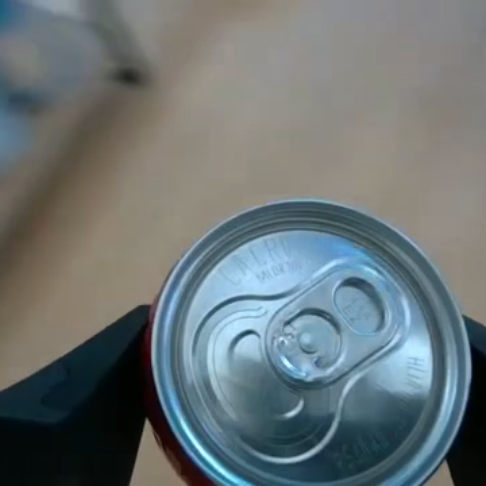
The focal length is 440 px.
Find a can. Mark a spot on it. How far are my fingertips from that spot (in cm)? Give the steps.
Where the fingertips would meet: at (268, 324), depth: about 11.0 cm
Can: at (309, 348), depth: about 7.7 cm
Forward = object depth - fingertip depth = 7.7 - 11.0 = -3.3 cm
Right of the fingertips: about 0.4 cm
Down from the fingertips: about -0.1 cm
Straight-line distance = sqrt(forward^2 + right^2 + down^2) = sqrt((-3.3)^2 + 0.4^2 + (-0.1)^2) = 3.3 cm
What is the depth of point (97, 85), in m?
0.351
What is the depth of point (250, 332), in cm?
8.0
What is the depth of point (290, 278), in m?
0.084
